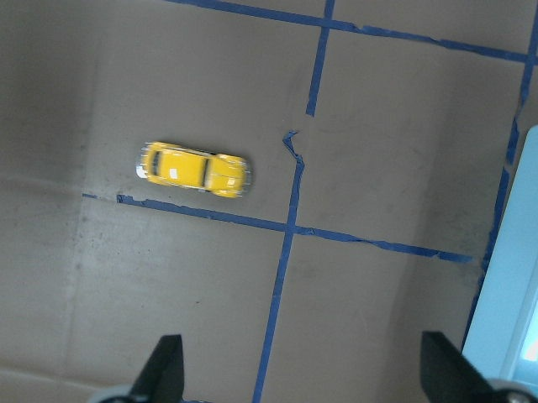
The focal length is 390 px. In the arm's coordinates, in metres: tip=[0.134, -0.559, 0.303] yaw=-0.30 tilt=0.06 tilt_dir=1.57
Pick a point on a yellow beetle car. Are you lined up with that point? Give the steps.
Yellow beetle car: pixel (166, 164)
Spot straight below the gripper: (286, 241)
Offset right in the image ~ -0.135 m
Offset up in the image ~ 0.095 m
Image right, in the arm's axes = (cos(yaw), sin(yaw)) = (cos(-0.30), sin(-0.30)) = (0.955, -0.296)
Image up, in the arm's axes = (-sin(yaw), cos(yaw)) = (0.296, 0.955)
Move = offset right * image right + offset up * image up = -0.135 * (0.955, -0.296) + 0.095 * (0.296, 0.955) = (-0.101, 0.131) m
New position = tip + move = (0.134, -0.559) + (-0.101, 0.131) = (0.033, -0.428) m
Distance to move = sqrt((-0.101)**2 + 0.131**2) = 0.165 m
Lined up (within 0.02 m)? 0.165 >= 0.02, so no
